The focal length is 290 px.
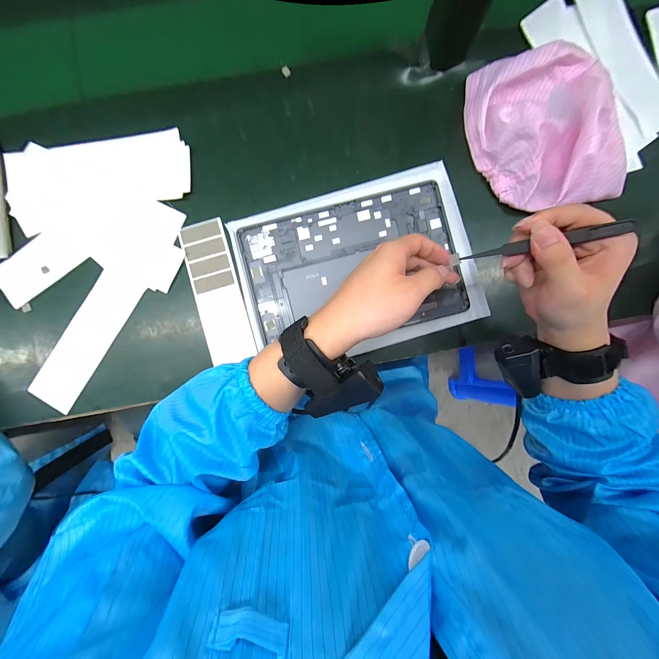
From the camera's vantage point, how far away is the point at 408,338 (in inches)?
13.89

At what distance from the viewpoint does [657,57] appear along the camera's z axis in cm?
37.7

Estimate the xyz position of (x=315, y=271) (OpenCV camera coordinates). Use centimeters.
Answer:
(-1.8, -7.3, 35.9)

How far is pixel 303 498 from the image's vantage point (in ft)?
0.75

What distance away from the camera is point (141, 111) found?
35.8 centimetres

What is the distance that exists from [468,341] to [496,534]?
21.4cm

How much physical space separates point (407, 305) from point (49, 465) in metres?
0.71

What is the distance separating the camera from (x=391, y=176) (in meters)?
0.36

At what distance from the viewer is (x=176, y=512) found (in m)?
0.22

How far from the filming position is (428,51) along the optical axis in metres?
0.36

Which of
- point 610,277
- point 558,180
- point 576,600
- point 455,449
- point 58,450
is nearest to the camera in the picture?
point 576,600

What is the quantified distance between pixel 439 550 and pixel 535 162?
406mm

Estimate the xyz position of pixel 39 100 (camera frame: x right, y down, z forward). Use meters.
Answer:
(-0.385, -0.305, 0.382)

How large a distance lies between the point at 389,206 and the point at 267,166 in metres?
0.16

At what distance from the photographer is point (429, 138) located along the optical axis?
36.9cm

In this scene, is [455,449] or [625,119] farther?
[625,119]

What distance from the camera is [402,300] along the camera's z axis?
0.704ft

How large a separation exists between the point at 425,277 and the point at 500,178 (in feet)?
0.77

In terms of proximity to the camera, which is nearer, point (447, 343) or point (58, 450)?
point (447, 343)

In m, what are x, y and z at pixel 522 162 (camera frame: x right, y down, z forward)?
(0.229, -0.198, 0.341)

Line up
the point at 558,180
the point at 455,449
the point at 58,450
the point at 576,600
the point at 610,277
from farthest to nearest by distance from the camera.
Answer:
the point at 58,450 → the point at 558,180 → the point at 455,449 → the point at 610,277 → the point at 576,600

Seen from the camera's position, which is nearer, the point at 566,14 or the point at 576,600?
the point at 576,600

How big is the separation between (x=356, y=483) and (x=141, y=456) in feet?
0.61
